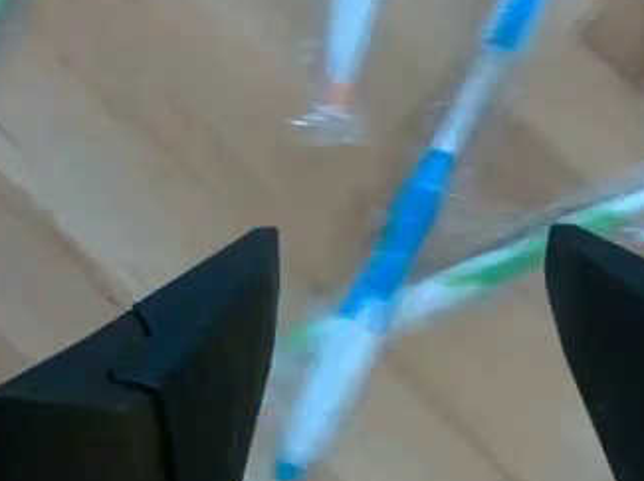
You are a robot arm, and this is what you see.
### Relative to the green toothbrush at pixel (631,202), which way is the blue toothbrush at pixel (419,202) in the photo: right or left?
left

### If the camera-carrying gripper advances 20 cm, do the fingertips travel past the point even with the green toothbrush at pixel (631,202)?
Yep.

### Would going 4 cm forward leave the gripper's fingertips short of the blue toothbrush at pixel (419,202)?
Yep.

